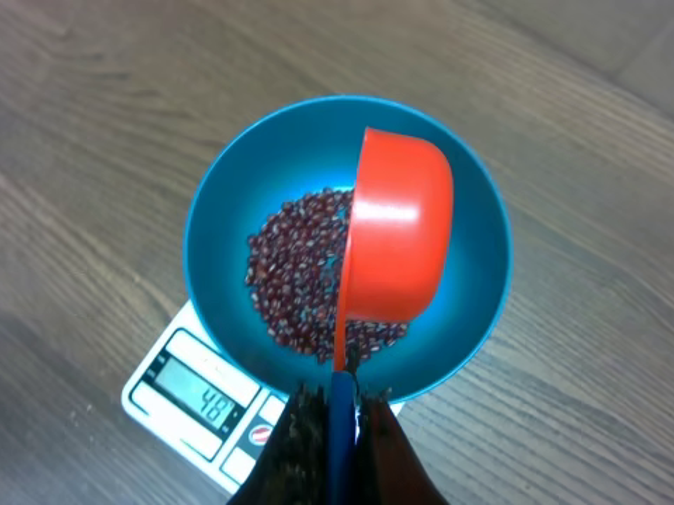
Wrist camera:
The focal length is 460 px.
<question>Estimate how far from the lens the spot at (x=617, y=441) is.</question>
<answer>Approximately 300 millimeters</answer>
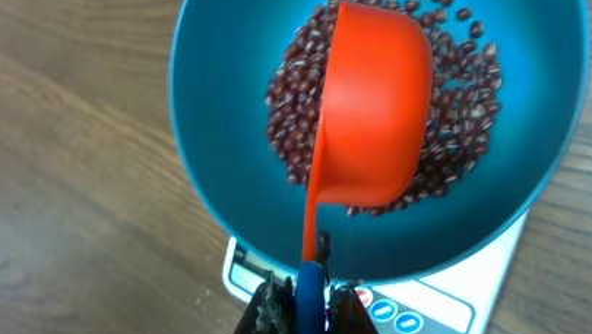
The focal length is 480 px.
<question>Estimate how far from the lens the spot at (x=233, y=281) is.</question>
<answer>Approximately 303 millimeters</answer>
